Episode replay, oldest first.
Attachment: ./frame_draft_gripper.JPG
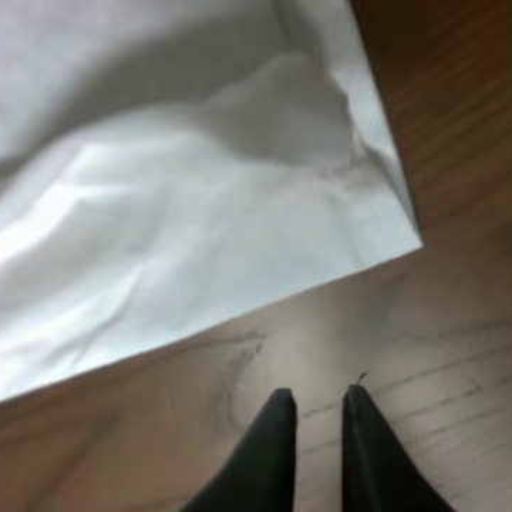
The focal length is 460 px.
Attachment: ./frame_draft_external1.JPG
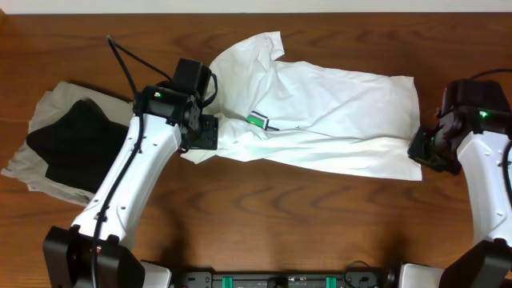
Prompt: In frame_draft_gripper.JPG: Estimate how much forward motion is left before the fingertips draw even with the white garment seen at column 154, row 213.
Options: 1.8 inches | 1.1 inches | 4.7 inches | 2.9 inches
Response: 4.7 inches

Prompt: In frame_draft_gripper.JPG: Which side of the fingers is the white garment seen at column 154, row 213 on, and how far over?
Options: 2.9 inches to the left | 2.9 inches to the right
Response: 2.9 inches to the left

